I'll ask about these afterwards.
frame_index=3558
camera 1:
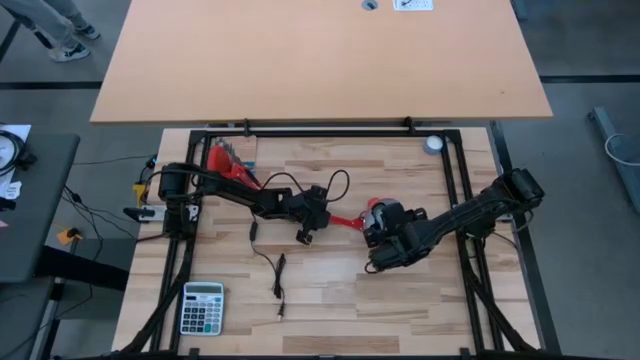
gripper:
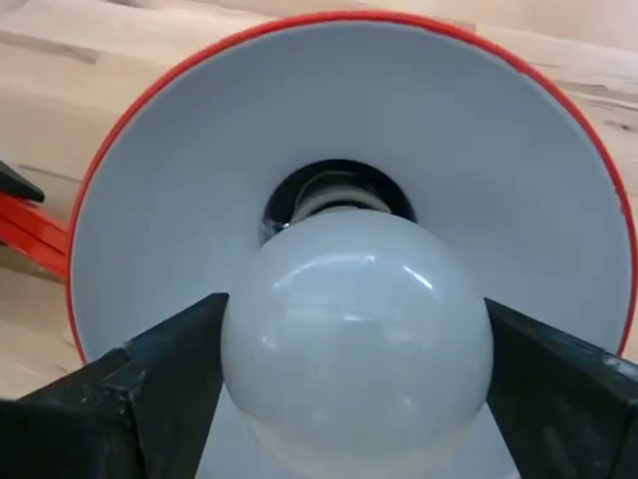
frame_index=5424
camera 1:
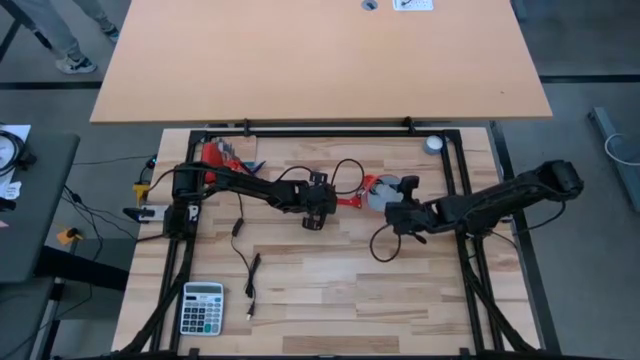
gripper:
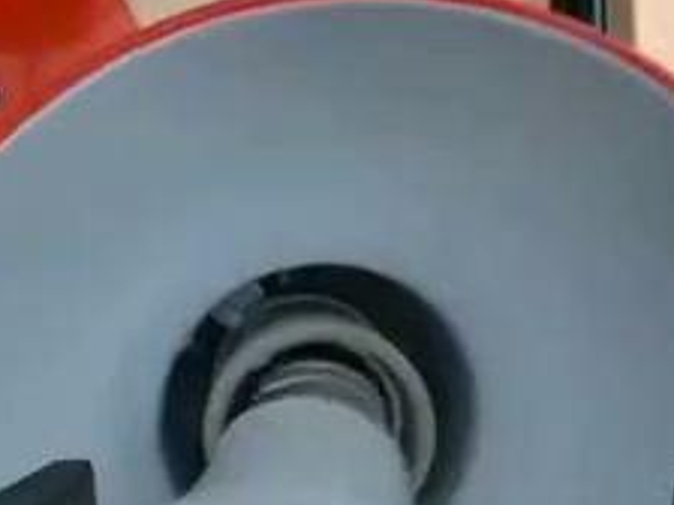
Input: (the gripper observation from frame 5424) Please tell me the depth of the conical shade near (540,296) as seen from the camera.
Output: Roughly 0.152 m.
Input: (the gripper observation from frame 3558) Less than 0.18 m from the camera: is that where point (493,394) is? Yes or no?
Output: Yes.
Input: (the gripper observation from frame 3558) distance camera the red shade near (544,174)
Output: 0.101 m.
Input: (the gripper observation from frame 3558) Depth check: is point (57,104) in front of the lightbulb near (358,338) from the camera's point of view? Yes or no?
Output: No.
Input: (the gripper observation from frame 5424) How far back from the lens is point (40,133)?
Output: Close to 0.122 m.
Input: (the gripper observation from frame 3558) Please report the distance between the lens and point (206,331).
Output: It's 0.086 m away.
